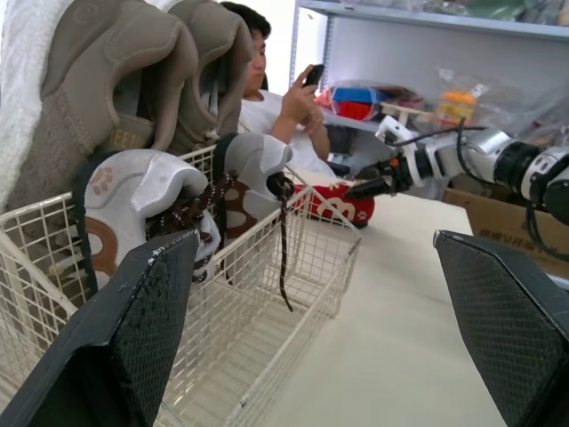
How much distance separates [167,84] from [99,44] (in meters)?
0.05

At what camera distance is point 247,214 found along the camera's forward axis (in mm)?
316

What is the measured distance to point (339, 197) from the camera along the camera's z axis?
1.919 ft

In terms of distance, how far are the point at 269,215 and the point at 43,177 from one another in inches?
6.34

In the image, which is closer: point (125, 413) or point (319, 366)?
point (125, 413)

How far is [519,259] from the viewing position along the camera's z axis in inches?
2.82

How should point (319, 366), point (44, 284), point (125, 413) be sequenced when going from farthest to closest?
point (319, 366)
point (44, 284)
point (125, 413)

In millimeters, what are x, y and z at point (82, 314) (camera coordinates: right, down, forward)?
(-36, 18, 61)

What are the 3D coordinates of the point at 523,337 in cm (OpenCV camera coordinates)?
(4.5, 2.3, 6.5)

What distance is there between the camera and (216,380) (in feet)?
1.03

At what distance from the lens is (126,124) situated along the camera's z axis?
0.771 ft

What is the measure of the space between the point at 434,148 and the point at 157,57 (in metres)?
0.42

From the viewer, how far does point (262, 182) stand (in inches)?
12.06

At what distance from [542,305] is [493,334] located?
17 millimetres

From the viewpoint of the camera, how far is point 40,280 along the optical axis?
6.72 inches

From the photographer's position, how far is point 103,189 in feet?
0.64

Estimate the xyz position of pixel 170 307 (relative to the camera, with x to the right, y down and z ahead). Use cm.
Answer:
(-2.7, 2.2, 7.9)

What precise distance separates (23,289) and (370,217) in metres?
0.50

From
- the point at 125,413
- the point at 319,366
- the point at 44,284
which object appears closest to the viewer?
the point at 125,413

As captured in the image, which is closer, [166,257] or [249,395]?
[166,257]

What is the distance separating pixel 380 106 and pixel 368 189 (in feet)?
3.80

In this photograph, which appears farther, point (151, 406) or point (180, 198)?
point (180, 198)

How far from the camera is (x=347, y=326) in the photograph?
0.40 m
